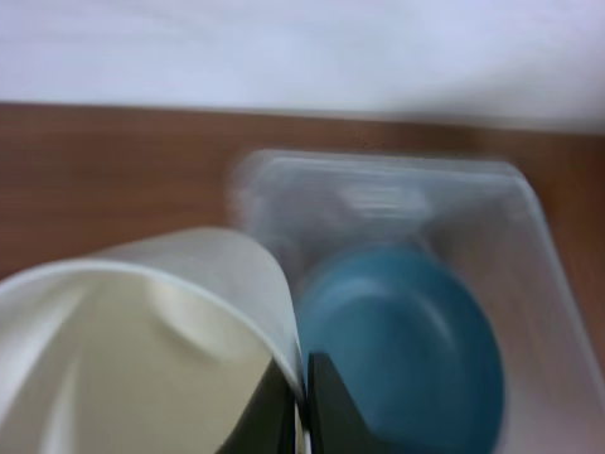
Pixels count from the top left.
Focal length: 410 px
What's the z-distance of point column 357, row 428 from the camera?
About 0.061 metres.
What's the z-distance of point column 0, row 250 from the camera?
About 0.311 metres.
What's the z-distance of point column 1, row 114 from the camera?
About 0.348 metres.
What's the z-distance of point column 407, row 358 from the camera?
About 0.379 metres.
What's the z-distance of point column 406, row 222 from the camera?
About 0.428 metres.
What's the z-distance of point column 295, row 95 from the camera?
About 0.459 metres.
